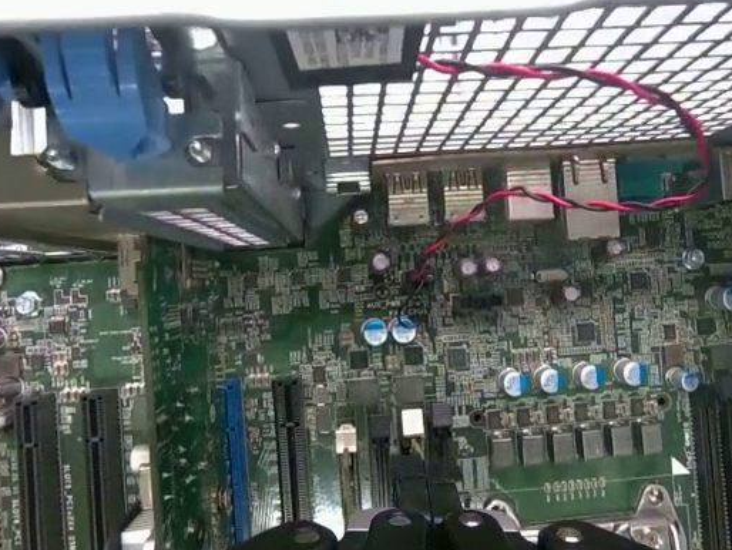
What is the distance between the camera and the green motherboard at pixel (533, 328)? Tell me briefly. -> About 7.6 inches from the camera.
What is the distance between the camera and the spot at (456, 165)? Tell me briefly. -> About 6.5 inches from the camera.
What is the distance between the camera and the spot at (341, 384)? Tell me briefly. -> About 7.6 inches from the camera.
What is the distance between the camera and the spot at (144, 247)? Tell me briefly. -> About 4.9 inches from the camera.
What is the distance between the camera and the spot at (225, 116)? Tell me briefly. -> About 3.3 inches from the camera.
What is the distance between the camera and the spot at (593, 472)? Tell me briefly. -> About 7.6 inches from the camera.
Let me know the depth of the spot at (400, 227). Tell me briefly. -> The spot at (400, 227) sits about 7.5 inches away.
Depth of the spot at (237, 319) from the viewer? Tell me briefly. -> It's 7.6 inches away.
